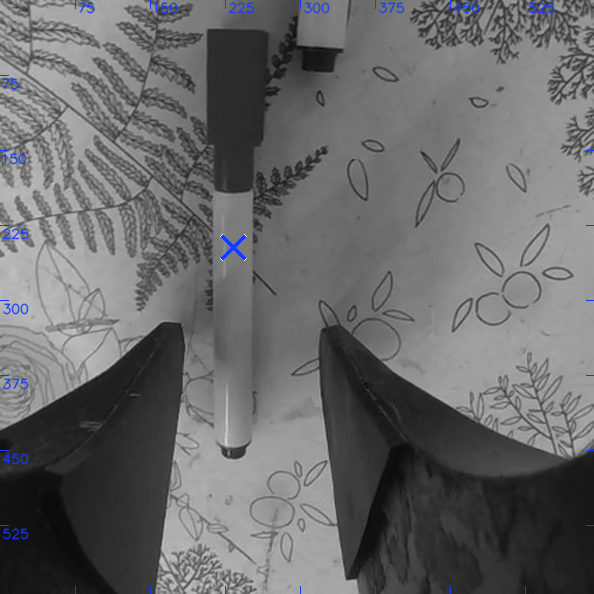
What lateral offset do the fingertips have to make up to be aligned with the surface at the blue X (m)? Left 0.004 m
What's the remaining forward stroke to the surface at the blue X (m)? Around 0.011 m
